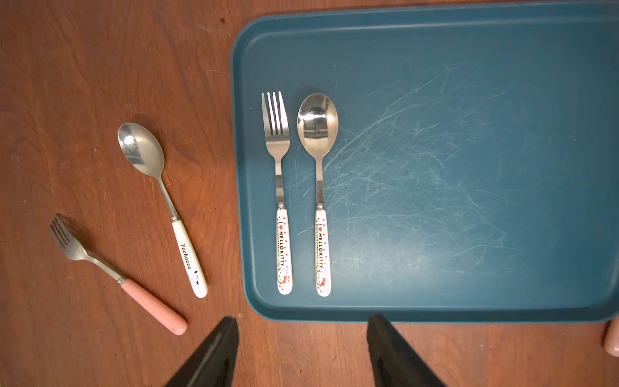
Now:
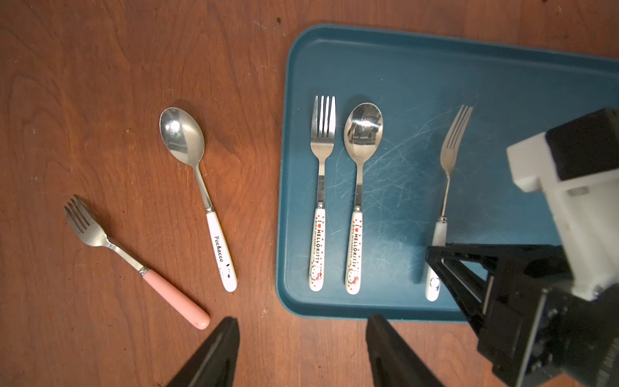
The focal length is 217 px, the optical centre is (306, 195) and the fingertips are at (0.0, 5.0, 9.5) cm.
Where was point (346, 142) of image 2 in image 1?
[301, 137]
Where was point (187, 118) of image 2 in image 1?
[142, 131]
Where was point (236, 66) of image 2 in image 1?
[186, 74]
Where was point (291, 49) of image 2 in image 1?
[234, 48]
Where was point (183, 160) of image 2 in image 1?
[145, 173]
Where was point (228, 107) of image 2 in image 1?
[182, 115]
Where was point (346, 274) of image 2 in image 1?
[315, 276]
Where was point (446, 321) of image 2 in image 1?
[436, 322]
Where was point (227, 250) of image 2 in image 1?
[195, 257]
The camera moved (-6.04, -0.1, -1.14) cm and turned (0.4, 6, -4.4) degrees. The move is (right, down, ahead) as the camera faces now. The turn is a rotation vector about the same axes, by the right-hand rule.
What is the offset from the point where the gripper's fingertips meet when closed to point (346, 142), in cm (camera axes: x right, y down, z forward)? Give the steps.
Same point in image 1: (301, 137)
Lens distortion: small
Corrected for the turn = (301, 137) rotated by (-0.4, -6, 4.4) degrees = (283, 137)
Shift in x = 283 − 346 = -63 px
Pixels from centre = 283 − 306 = -23 px
Depth = (focal length × move right − pixels from centre × move ahead) / shift = (217 × (-6.04) − (-23) × (-1.14)) / (-63) = (-1310.68 − 26.22) / (-63) = -1336.9 / (-63) = 21.2 cm
Right of the camera ≈ 3.9 cm
Down from the camera ≈ -4.9 cm
From the fingertips = (right, down, depth) − fingertips = (3.9, -4.9, 21.2) − (0.0, 5.0, 9.5) = (3.9, -9.9, 11.7) cm
Between the fingers? no
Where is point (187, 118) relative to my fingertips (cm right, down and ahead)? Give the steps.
Same point in image 1: (142, 131)
Lens distortion: small
Corrected for the turn = (142, 131) rotated by (-0.4, -6, 4.4) degrees = (110, 113)
Shift in x = 110 − 187 = -77 px
Pixels from centre = 110 − 306 = -196 px
Depth = (focal length × move right − pixels from centre × move ahead) / shift = (217 × (-6.04) − (-196) × (-1.14)) / (-77) = (-1310.68 − 223.44) / (-77) = -1534.12 / (-77) = 19.9 cm
Right of the camera ≈ -10.9 cm
Down from the camera ≈ -6.6 cm
From the fingertips = (right, down, depth) − fingertips = (-10.9, -6.6, 19.9) − (0.0, 5.0, 9.5) = (-10.9, -11.6, 10.4) cm
Between the fingers? no
